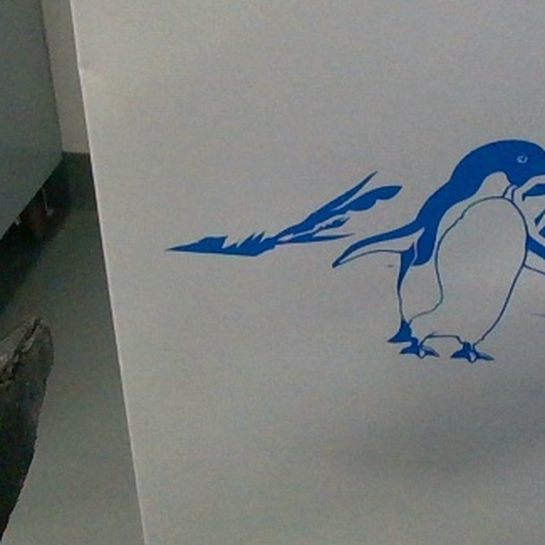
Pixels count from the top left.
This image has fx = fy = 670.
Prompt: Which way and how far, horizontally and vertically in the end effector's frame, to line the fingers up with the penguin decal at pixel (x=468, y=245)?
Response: right by 95 millimetres and down by 110 millimetres

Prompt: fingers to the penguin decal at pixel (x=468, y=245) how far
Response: 242 millimetres

